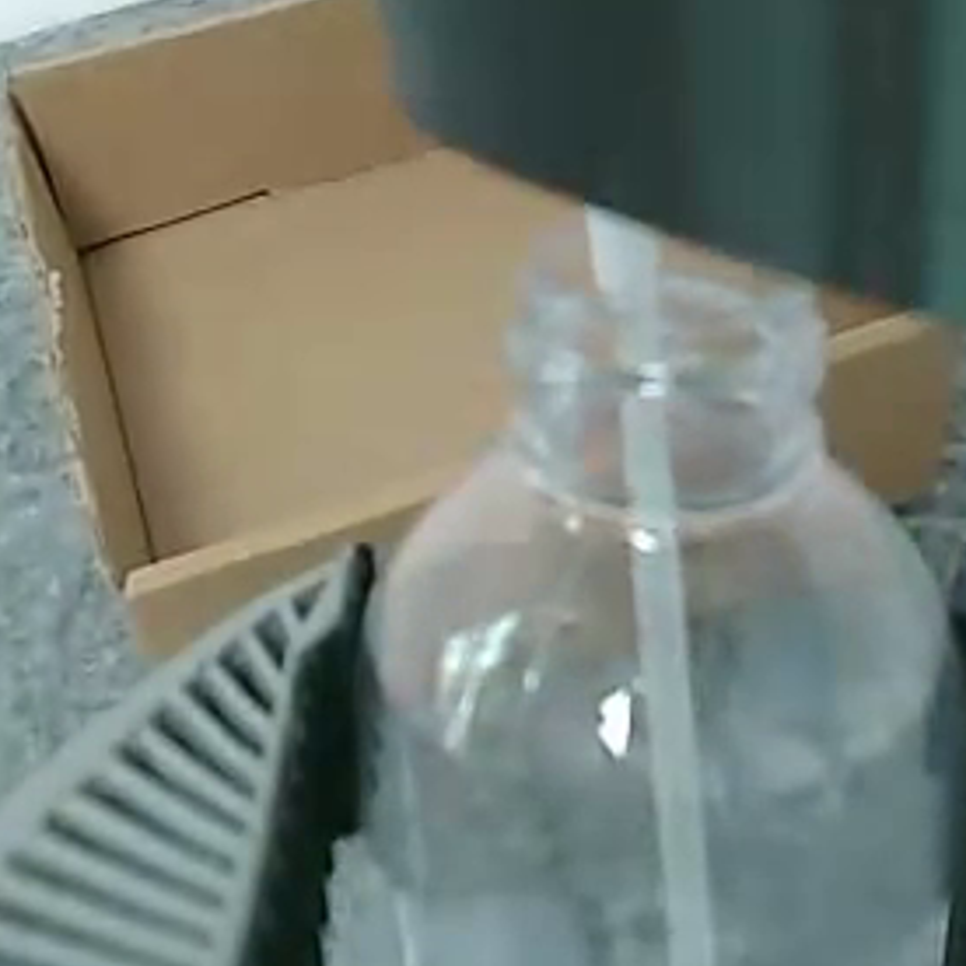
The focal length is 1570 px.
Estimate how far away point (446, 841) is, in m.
0.11
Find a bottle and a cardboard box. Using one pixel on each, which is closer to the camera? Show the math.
Bottle: pixel (509, 771), depth ≈ 10.5 cm
Cardboard box: pixel (278, 267), depth ≈ 47.4 cm
Comparison: 10.5 < 47.4
Closer to the camera: bottle
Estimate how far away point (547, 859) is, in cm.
10.7
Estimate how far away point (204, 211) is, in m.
0.49
